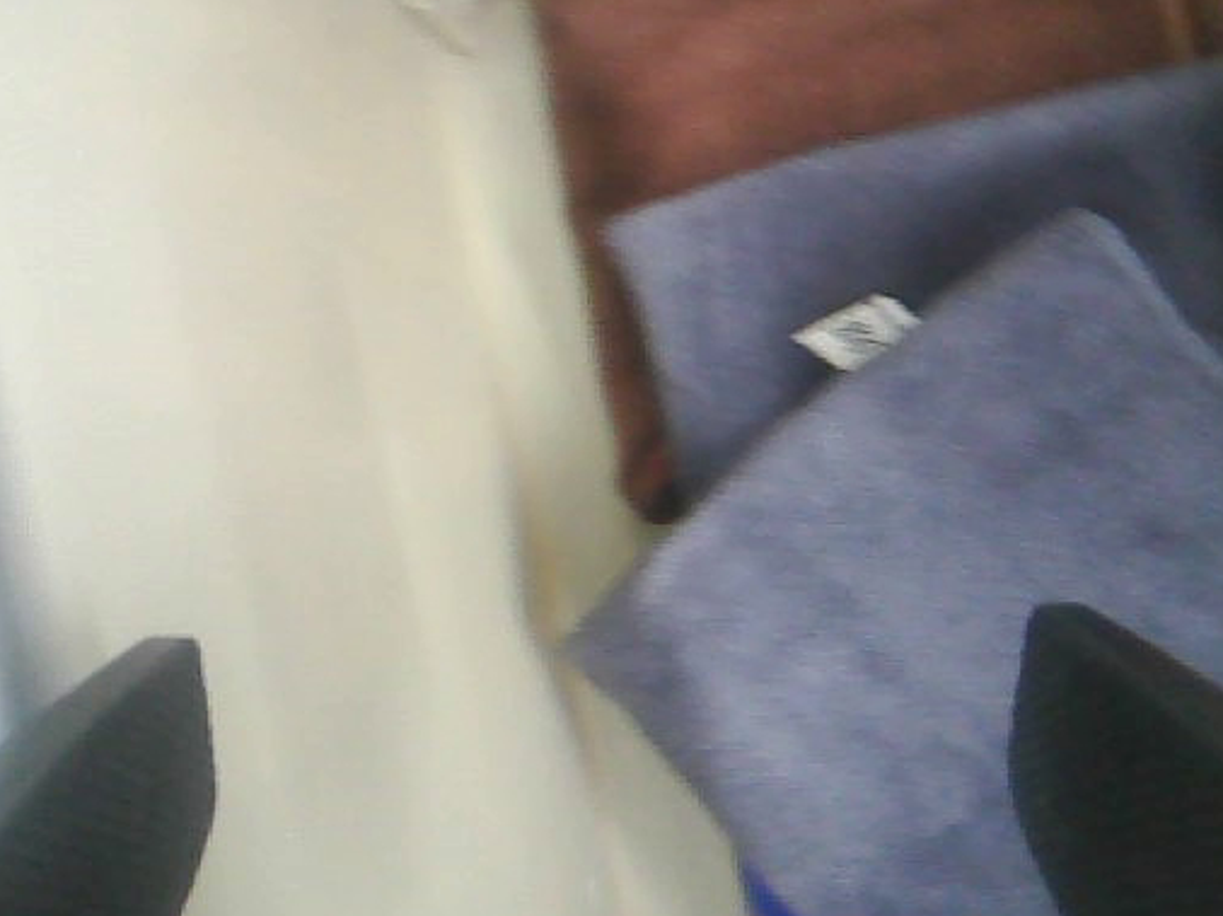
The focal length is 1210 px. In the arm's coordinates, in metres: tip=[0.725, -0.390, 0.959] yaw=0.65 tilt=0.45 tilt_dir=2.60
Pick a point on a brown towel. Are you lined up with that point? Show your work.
Brown towel: pixel (861, 6)
Spot straight below the gripper: (696, 580)
Error right in the picture ≈ 0.038 m
Error up in the picture ≈ 0.138 m
Picture right, in the arm's axes = (cos(yaw), sin(yaw)) = (cos(0.65), sin(0.65)) = (0.796, 0.605)
Picture up, in the arm's axes = (-sin(yaw), cos(yaw)) = (-0.605, 0.796)
Move = error right × picture right + error up × picture up = 0.038 × (0.796, 0.605) + 0.138 × (-0.605, 0.796) = (-0.053, 0.133) m
Target = tip + move = (0.725, -0.390) + (-0.053, 0.133) = (0.672, -0.257) m
Distance to move = √((-0.053)² + 0.133²) = 0.143 m
Lined up (within 0.02 m)? 0.143 ≥ 0.02, so no
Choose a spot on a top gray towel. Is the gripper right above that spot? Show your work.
Top gray towel: pixel (958, 586)
Spot straight below the gripper: (696, 580)
Error right in the picture ≈ 0.054 m
Error up in the picture ≈ -0.001 m
Picture right, in the arm's axes = (cos(yaw), sin(yaw)) = (cos(0.65), sin(0.65)) = (0.796, 0.605)
Picture up, in the arm's axes = (-sin(yaw), cos(yaw)) = (-0.605, 0.796)
Move = error right × picture right + error up × picture up = 0.054 × (0.796, 0.605) + (-0.001) × (-0.605, 0.796) = (0.044, 0.032) m
Target = tip + move = (0.725, -0.390) + (0.044, 0.032) = (0.769, -0.358) m
Distance to move = √(0.044² + 0.032²) = 0.054 m
Lined up (within 0.02 m)? 0.054 ≥ 0.02, so no
